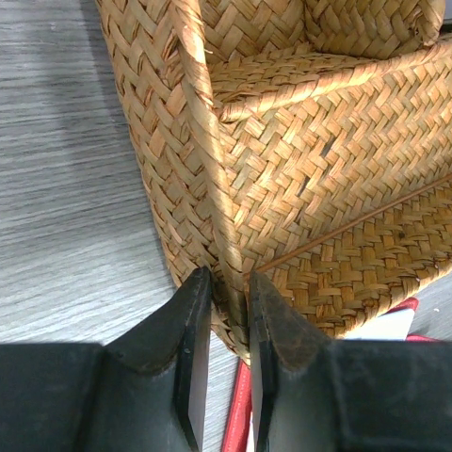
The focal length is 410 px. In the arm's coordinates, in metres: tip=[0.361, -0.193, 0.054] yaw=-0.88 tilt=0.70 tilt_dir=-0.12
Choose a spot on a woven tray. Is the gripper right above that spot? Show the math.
Woven tray: at (344, 169)
Where the gripper would land: (181, 239)
Gap right in the image ≈ 0.092 m
Gap up in the image ≈ 0.019 m
Image right, in the arm's axes = (cos(yaw), sin(yaw)) = (cos(-0.88), sin(-0.88)) = (0.637, -0.771)
Image up, in the arm's axes = (-sin(yaw), cos(yaw)) = (0.771, 0.637)
Move = gap right × image right + gap up × image up = 0.092 × (0.637, -0.771) + 0.019 × (0.771, 0.637) = (0.073, -0.059) m
Goal = tip + move = (0.361, -0.193) + (0.073, -0.059) = (0.434, -0.252) m
Length of the move = √(0.073² + (-0.059)²) = 0.094 m
Lined up (within 0.02 m)? 0.094 ≥ 0.02, so no
